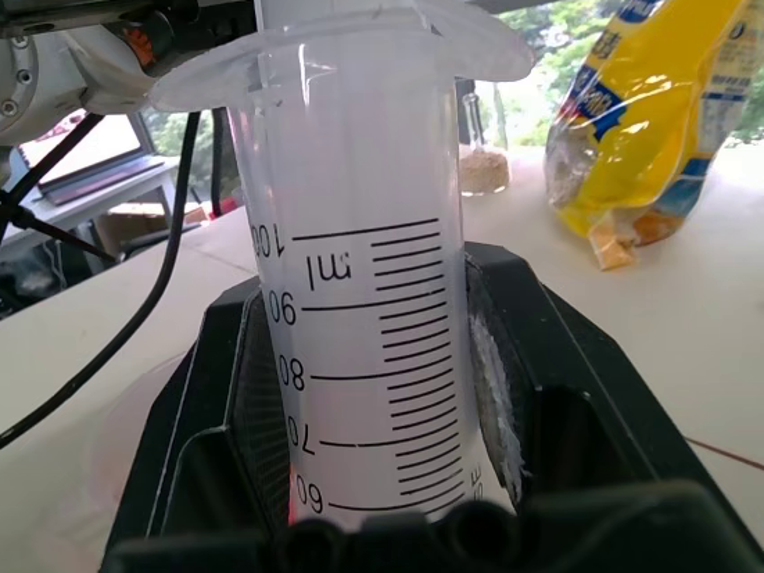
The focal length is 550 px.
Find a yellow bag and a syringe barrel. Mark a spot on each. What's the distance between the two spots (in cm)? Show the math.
Yellow bag: pixel (631, 97), depth ≈ 33.4 cm
Syringe barrel: pixel (370, 347), depth ≈ 7.8 cm
Offset across the image ≈ 22.1 cm
Depth offset = 33.4 - 7.8 = 25.6 cm
Total distance = √(offset across the image² + depth offset²) = √(22.1² + 25.6²) = 33.8 cm
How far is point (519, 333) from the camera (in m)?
0.069
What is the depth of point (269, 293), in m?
0.084
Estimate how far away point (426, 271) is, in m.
0.079
